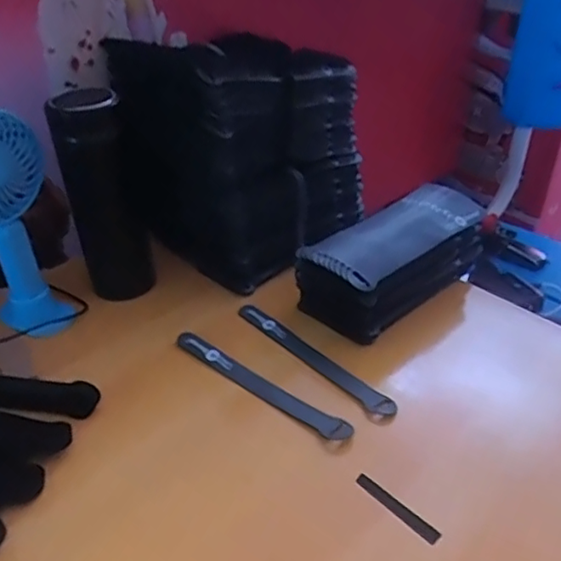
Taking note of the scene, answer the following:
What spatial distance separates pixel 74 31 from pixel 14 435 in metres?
0.494

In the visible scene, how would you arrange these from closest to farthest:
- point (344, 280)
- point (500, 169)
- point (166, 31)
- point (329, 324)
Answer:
point (344, 280) < point (329, 324) < point (166, 31) < point (500, 169)

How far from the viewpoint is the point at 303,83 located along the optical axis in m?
0.685

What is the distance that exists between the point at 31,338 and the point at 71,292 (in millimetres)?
90

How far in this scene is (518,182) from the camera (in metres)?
1.364

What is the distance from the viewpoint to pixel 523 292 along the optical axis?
0.780 meters

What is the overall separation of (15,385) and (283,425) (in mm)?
239

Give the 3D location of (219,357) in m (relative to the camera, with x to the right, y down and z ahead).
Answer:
(-0.058, 0.073, 0.571)

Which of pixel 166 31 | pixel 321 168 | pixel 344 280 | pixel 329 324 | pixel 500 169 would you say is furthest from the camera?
pixel 500 169

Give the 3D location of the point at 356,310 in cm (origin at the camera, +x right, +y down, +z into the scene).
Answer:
(7.1, 2.8, 55.9)

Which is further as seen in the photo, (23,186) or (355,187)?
(355,187)

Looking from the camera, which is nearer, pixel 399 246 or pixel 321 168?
pixel 399 246

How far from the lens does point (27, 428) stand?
490mm

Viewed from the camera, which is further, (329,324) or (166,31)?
(166,31)

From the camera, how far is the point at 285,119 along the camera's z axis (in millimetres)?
665

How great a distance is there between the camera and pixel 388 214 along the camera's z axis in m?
0.675

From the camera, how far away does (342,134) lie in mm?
739

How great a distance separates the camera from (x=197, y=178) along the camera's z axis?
2.048 feet

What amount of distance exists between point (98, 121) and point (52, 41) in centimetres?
19.2

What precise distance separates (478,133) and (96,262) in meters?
1.138

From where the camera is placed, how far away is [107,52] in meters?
0.744

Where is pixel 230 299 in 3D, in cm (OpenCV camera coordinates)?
(-5.5, 2.1, 65.8)

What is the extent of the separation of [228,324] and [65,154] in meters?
0.238
